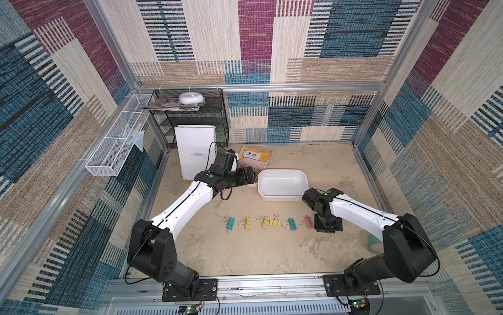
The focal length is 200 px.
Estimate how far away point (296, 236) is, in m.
0.883
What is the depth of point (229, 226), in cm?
89.4
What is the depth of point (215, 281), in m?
0.761
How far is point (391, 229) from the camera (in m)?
0.451
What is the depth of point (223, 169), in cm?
64.7
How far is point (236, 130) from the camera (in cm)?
118.6
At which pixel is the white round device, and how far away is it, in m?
(189, 98), 0.875 m
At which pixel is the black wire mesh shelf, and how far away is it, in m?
(212, 113), 1.100 m
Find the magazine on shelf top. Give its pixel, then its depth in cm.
(173, 104), 92.0 cm
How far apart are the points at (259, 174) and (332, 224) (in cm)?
41.7
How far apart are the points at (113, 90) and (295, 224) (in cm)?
96.5
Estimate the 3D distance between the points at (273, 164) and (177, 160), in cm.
51.2
